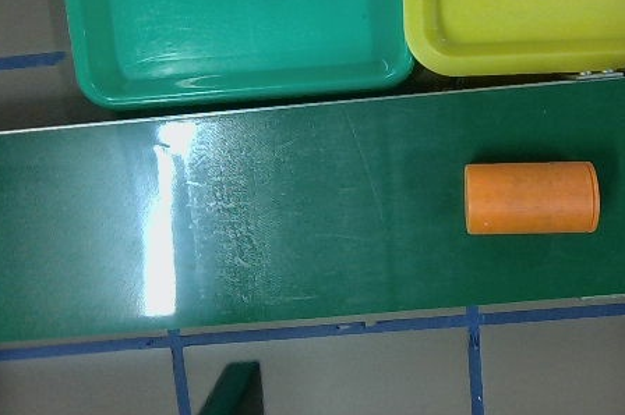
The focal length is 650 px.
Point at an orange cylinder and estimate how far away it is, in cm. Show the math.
Position in the image: (511, 198)
Edges: (465, 197), (599, 197)
Span in the image = 599 - 465 = 134 px
Actual span ≈ 8.4 cm
Distance = focal length · actual span / span in the image = 650 · 8.4 / 134 = 40.7 cm
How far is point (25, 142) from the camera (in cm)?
44.0
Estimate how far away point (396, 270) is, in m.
0.45
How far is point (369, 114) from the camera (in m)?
0.43
